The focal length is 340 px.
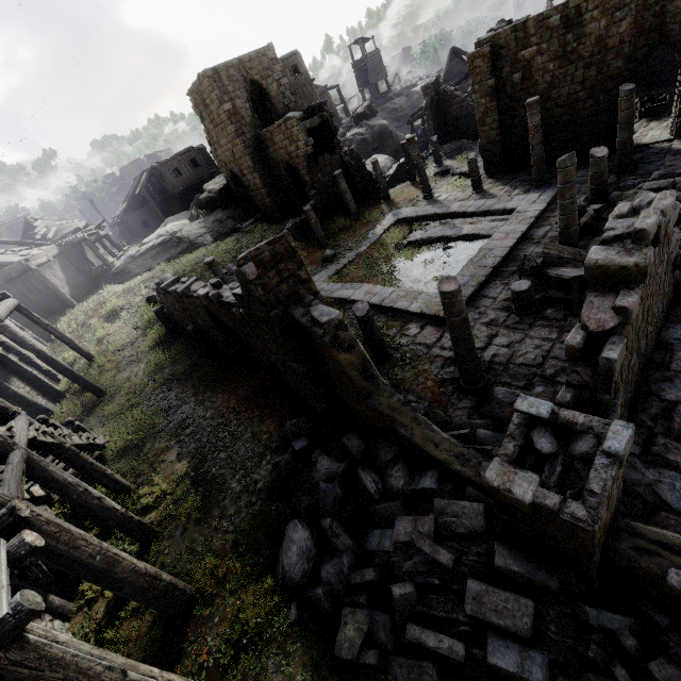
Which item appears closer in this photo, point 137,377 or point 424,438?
point 424,438

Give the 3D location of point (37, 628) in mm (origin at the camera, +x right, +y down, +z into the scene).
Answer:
(-3438, 3269, 3867)

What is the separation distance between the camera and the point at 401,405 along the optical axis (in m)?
7.40

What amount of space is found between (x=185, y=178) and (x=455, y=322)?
38889mm

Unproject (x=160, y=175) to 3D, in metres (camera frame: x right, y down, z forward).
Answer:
(-19.47, -17.86, 36.75)

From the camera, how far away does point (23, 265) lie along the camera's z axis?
23.8m

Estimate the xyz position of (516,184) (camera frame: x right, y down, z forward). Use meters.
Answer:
(9.85, -8.72, 19.05)

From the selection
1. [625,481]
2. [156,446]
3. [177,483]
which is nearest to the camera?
[625,481]

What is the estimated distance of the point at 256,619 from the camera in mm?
6555

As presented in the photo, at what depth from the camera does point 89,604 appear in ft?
26.2

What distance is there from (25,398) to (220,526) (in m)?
12.7

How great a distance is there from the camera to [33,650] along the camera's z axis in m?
3.72

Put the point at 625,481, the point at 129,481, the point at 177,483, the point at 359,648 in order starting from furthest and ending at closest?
the point at 129,481 → the point at 177,483 → the point at 625,481 → the point at 359,648

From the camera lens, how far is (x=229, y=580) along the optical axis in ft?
24.0

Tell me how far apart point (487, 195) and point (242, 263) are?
1796 cm

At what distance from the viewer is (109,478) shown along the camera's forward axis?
1005 centimetres

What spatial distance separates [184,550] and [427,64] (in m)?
99.2

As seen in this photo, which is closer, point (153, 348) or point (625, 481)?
point (625, 481)

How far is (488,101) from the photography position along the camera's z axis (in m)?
19.1

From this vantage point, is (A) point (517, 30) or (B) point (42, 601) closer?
(B) point (42, 601)

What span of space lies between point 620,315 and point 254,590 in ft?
27.0

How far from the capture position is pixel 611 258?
5.18m

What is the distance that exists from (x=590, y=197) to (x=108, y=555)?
18397mm
